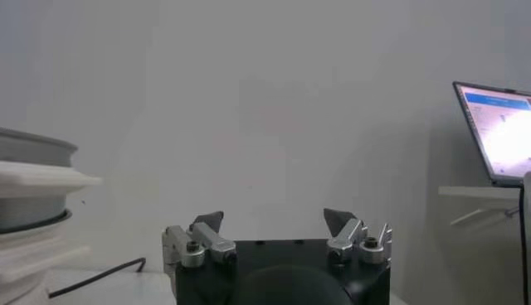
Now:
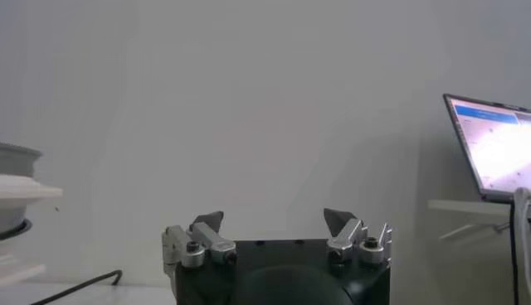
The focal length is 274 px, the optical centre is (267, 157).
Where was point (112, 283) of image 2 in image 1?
[136, 271]
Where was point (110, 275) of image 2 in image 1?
[135, 262]
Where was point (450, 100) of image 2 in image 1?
[460, 88]
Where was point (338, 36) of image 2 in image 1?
[346, 27]
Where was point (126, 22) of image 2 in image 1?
[140, 21]
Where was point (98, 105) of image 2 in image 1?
[116, 102]
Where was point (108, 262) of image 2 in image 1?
[130, 251]
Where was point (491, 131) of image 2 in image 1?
[502, 117]
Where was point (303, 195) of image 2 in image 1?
[315, 184]
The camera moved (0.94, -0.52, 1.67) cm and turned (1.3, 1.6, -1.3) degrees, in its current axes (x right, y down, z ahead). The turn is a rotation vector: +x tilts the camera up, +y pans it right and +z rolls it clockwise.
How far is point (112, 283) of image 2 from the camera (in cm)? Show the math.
Match in image 1: (136, 271)
Lens distortion: small
Corrected for the turn = (136, 271) rotated by (-1.3, -1.6, 1.3) degrees = (122, 277)
Disparity in x = 122 - 112 = 10 px
Pixels from centre = 122 - 267 = -145 px
Depth = (focal length * move right - pixels from centre * move ahead) / disparity = (274 * 0.94 - (-145) * 1.67) / 10 = (257.56 - (-242.15)) / 10 = 499.71 / 10 = 50.0 cm
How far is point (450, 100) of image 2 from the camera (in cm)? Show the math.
Match in image 1: (460, 88)
Lens distortion: small
Corrected for the turn = (460, 88) rotated by (-1.3, -1.6, 1.3) degrees = (449, 100)
Disparity in x = 449 - 450 = -1 px, too small to triangulate
Depth by eye ~ 58.6 cm
